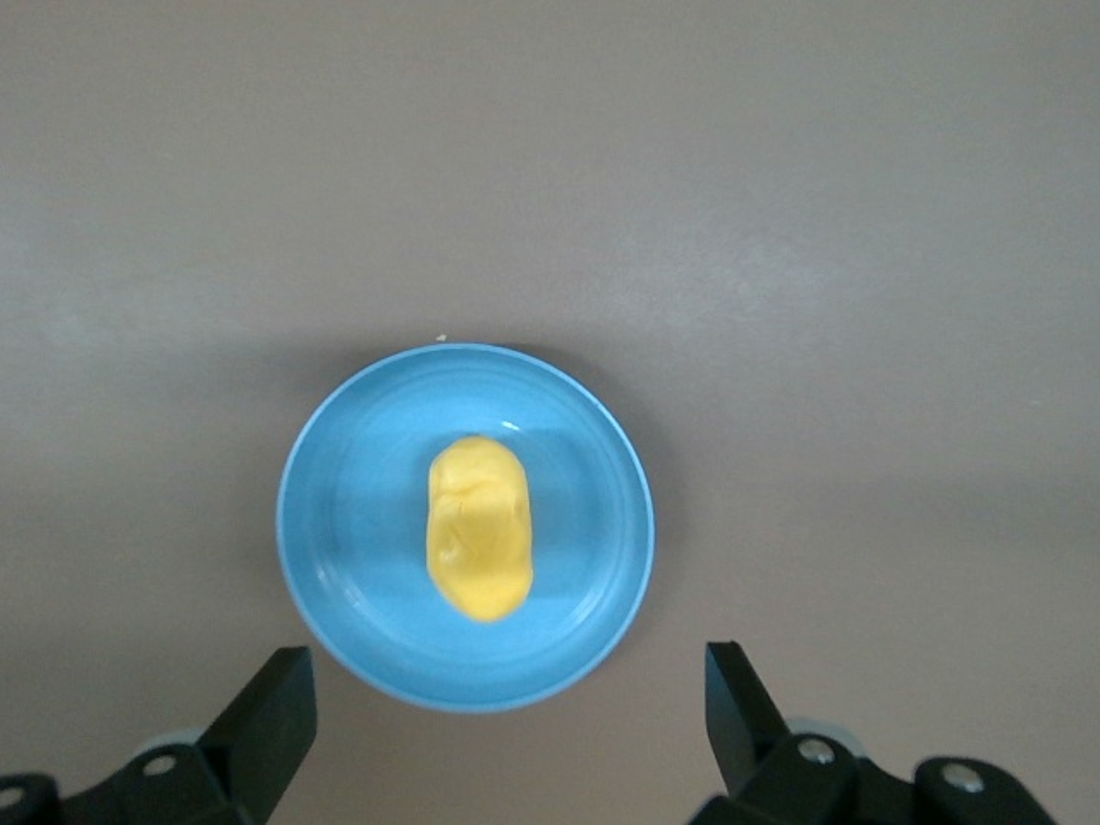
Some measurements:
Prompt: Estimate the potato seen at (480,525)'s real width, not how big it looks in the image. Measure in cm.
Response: 4.9

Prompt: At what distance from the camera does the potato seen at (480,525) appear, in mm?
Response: 307

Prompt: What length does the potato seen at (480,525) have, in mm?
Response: 88

